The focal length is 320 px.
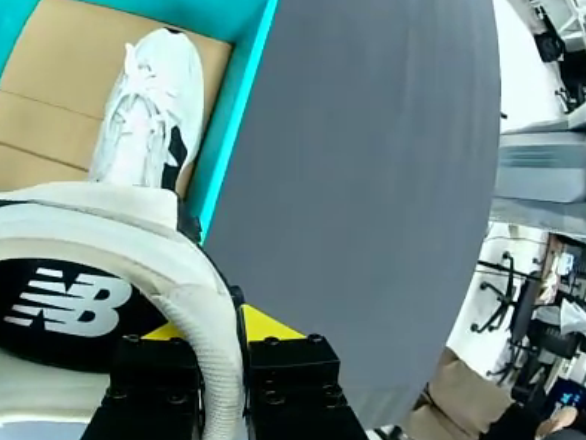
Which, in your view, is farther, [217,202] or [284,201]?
[284,201]

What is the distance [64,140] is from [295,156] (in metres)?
0.293

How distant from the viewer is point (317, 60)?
1.339 feet

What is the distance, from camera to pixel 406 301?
55.7 cm

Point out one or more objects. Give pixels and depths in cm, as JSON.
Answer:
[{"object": "box", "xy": [249, 69], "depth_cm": 23.6}]

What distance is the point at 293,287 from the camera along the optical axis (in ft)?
1.454

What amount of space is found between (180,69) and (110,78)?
0.104 meters

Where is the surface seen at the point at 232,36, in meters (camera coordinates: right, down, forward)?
(-0.065, -0.221, 0.328)

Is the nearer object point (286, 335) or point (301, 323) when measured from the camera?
point (286, 335)

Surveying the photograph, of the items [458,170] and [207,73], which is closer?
[207,73]

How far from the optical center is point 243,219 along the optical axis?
15.56 inches

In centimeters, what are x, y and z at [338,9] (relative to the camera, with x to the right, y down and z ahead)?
(8.9, -32.3, 41.3)

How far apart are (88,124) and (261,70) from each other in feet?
0.752

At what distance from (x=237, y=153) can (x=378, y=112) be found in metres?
0.240

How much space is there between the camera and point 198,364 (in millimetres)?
80

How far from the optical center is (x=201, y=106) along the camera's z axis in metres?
0.311

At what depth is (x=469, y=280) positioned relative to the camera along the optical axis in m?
0.655

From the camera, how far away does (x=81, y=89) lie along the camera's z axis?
28.0cm
